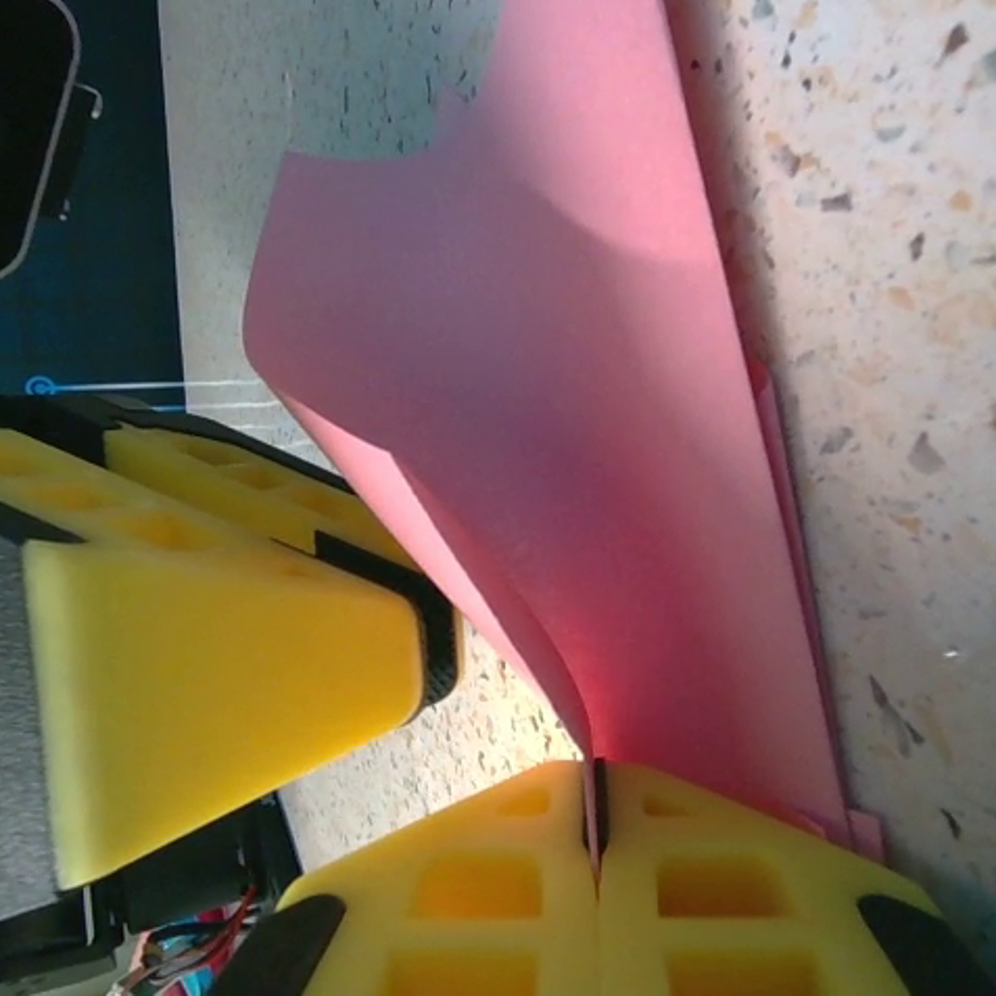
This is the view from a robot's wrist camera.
The side-to-side move that centers the gripper on the pink paper at x=489, y=316 is 15 millimeters to the left.
Aiming the end effector at the pink paper at x=489, y=316 requires, in the camera image, a move up.
Measured along the approach axis, the fingertips are short of the pink paper at x=489, y=316 by 42 millimeters.
